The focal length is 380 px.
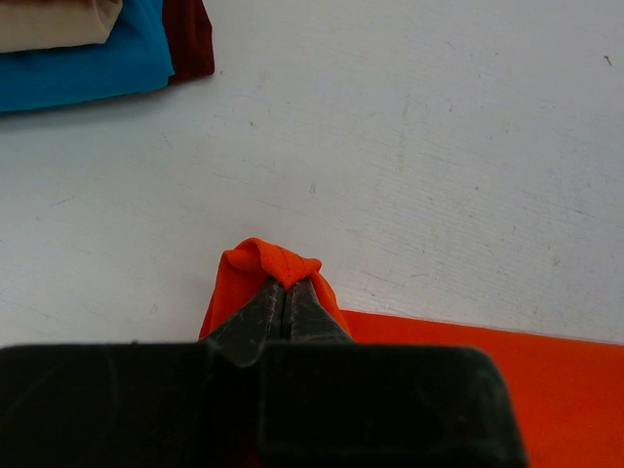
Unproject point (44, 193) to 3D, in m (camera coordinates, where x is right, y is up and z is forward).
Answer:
(-0.171, 0.029, 0.249)

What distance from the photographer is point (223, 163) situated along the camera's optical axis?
260 millimetres

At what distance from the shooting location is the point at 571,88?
0.29 meters

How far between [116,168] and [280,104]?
121 millimetres

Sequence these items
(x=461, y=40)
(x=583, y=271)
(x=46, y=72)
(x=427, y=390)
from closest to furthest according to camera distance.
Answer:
(x=427, y=390) → (x=46, y=72) → (x=583, y=271) → (x=461, y=40)

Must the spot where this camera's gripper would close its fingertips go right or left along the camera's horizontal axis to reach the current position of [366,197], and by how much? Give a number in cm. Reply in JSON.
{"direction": "right", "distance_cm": 4.6}

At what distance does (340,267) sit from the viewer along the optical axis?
242 millimetres

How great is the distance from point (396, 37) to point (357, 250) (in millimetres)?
176

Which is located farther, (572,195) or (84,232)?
(572,195)

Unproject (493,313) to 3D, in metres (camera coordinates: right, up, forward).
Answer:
(0.118, -0.047, 0.236)

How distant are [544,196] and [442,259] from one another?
90 mm

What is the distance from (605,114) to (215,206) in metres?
0.29

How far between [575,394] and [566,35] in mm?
272

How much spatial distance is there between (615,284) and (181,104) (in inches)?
12.43

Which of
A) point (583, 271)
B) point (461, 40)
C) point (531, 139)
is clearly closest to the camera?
point (583, 271)

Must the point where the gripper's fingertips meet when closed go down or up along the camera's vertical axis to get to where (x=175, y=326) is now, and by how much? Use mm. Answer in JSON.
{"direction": "down", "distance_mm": 36}

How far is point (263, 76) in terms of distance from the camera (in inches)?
11.07

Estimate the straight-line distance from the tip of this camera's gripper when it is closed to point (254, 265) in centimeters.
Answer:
1.5

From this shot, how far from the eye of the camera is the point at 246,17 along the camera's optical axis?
0.30 meters

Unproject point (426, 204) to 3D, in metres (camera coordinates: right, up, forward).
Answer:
(0.082, 0.022, 0.256)

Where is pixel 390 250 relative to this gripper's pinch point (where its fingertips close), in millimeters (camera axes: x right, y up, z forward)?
(61, 9, 97)

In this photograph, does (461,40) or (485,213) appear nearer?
(485,213)

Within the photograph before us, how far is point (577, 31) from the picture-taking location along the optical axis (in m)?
0.30

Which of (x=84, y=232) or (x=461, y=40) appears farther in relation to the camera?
(x=461, y=40)

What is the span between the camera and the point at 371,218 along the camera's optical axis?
252 millimetres

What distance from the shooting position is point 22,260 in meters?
0.23

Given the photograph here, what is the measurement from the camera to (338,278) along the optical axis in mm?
239
